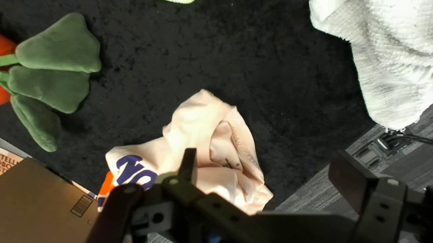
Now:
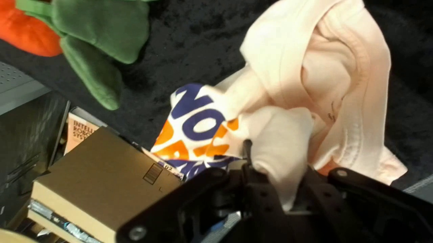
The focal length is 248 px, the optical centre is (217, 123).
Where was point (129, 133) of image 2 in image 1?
[62, 169]
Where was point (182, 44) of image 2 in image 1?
[115, 100]
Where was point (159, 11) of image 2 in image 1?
[98, 76]
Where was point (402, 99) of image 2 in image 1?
[266, 148]
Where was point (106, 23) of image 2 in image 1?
[52, 85]
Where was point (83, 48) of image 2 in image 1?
[30, 103]
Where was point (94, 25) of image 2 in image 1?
[42, 87]
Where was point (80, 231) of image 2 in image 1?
out of view
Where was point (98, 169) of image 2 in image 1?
[19, 204]
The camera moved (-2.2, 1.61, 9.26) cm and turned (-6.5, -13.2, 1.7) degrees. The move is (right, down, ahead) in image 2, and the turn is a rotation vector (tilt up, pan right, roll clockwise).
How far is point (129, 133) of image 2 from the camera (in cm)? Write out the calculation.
Same point in image 1: (62, 169)
Lens distortion: small
Without the rotation = (62, 169) rotated by (6.5, 13.2, -1.7) degrees = (135, 140)
Shift in y = 140 - 133 = 7 px, too small to triangulate
Estimated depth ≈ 33.8 cm
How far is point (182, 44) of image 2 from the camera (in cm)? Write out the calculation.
Same point in image 1: (115, 100)
Lens distortion: small
Without the rotation = (115, 100) rotated by (6.5, 13.2, -1.7) degrees = (175, 76)
Shift in y = 76 - 44 = 32 px
Pixels from centre = 76 - 123 = -47 px
Depth = (focal length × move down - pixels from centre × move ahead) / shift = (248 × 1.61 - (-47) × 9.26) / 32 = (399.28 - (-435.22)) / 32 = 834.5 / 32 = 26.1 cm
